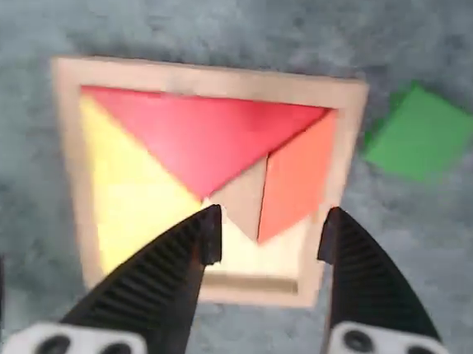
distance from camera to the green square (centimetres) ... 15
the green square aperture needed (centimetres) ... 4
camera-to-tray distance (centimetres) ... 14
